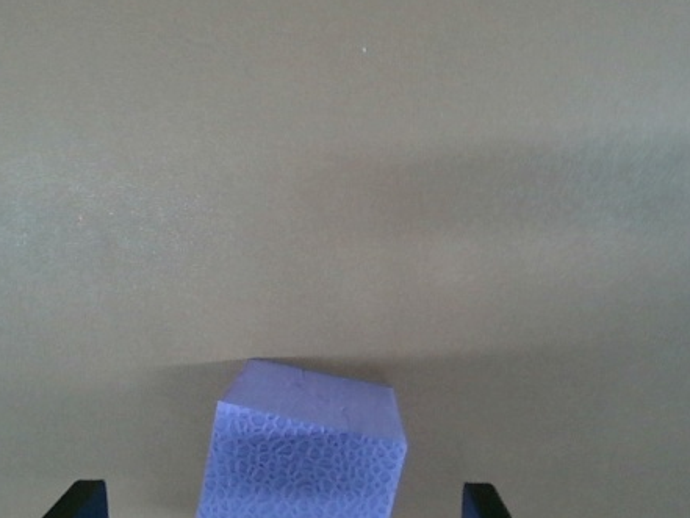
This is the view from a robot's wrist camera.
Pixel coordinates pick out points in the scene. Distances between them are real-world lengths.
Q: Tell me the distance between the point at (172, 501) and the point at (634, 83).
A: Approx. 25.0cm.
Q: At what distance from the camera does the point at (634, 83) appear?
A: Approx. 23.6cm.
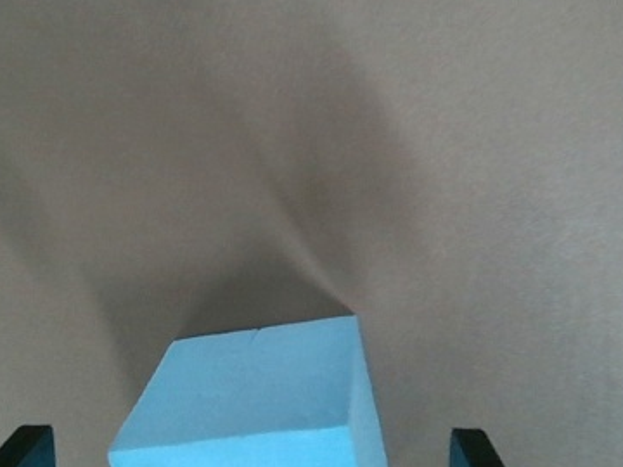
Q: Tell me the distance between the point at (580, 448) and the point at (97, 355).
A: Approx. 15.9cm.
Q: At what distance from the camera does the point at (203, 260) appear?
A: Approx. 20.8cm.
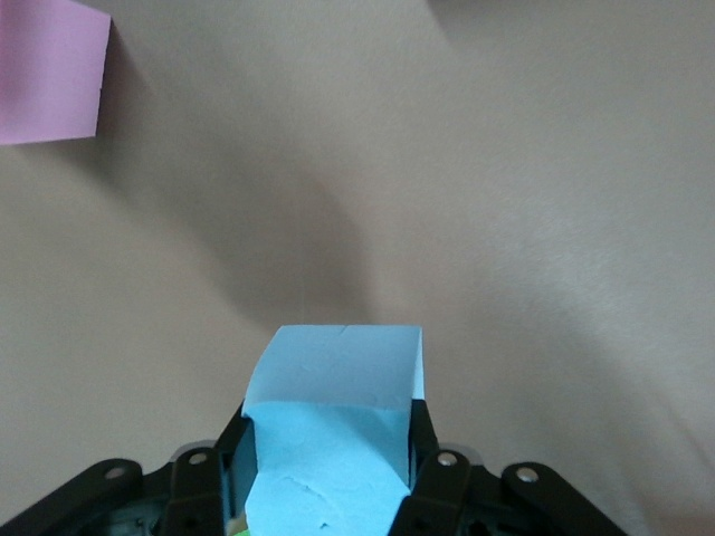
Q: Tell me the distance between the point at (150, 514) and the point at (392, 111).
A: Approx. 18.9cm.
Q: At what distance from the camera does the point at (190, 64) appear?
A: Approx. 21.3cm.
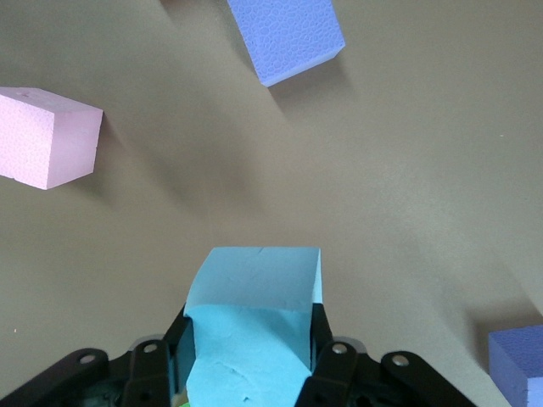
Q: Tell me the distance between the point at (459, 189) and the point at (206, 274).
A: Approx. 24.7cm.
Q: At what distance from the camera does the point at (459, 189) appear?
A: Approx. 29.5cm.
